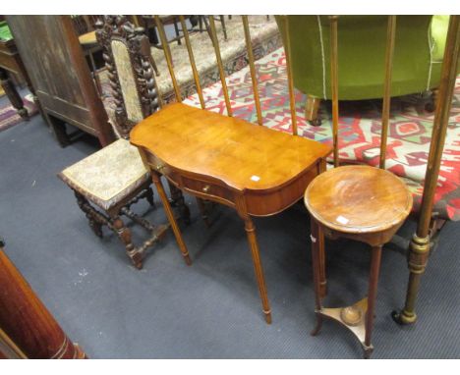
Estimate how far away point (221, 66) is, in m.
1.44
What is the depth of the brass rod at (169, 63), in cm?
153.6
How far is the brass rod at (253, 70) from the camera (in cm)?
132.9
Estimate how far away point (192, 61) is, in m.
1.54
